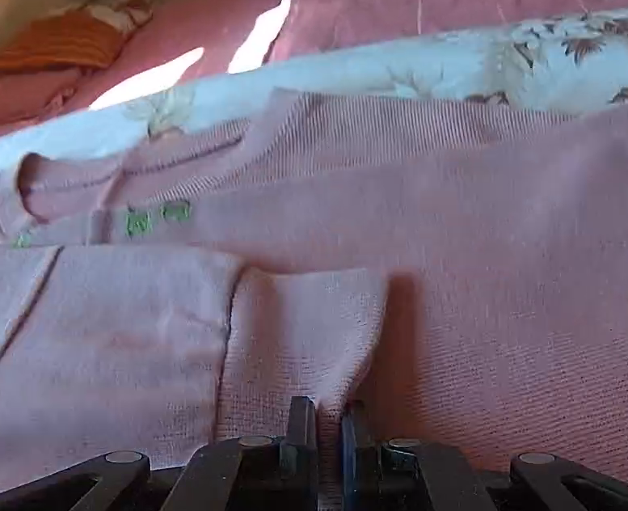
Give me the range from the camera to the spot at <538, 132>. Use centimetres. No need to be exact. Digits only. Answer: 23
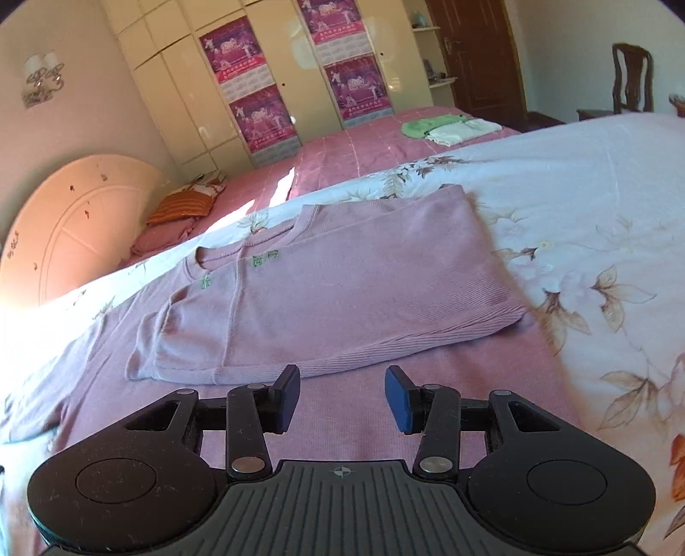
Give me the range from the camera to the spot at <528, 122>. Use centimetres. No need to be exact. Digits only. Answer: 239
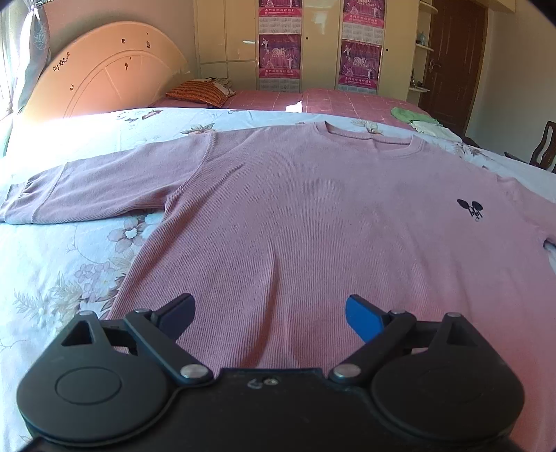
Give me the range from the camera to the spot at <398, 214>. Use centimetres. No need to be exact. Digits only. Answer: 25
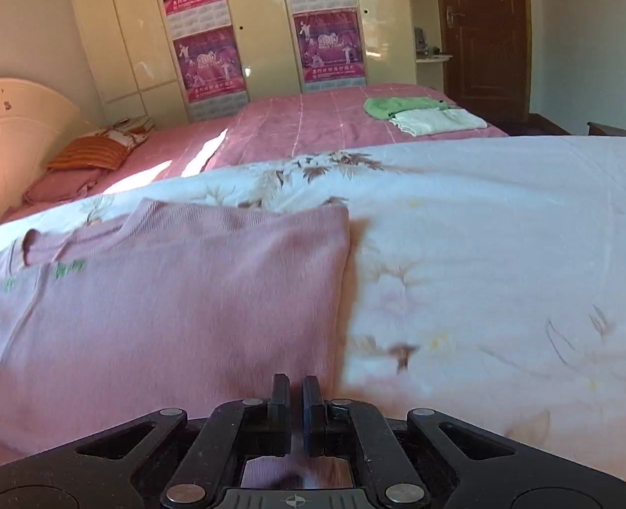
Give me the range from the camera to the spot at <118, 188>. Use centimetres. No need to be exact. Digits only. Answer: 124
